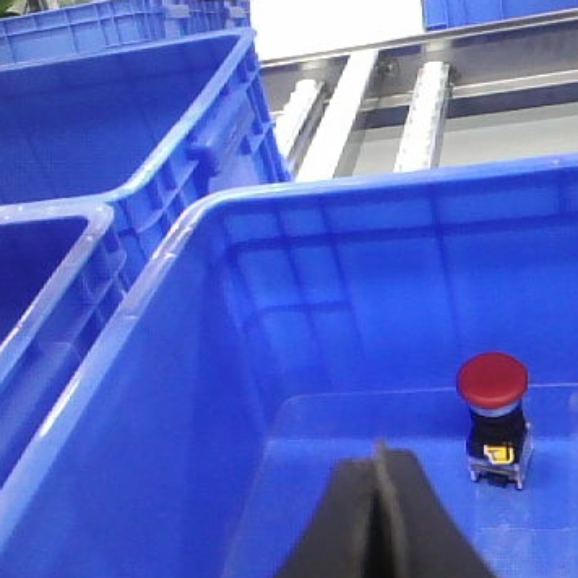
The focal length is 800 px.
the blue crate at (93, 26) z-depth (mm): 1517
object width the red button at (492, 379) (mm): 36
Distance (the red button at (492, 379), the blue crate at (93, 26)) (mm): 1349
camera range to the red button at (492, 379) (mm): 429
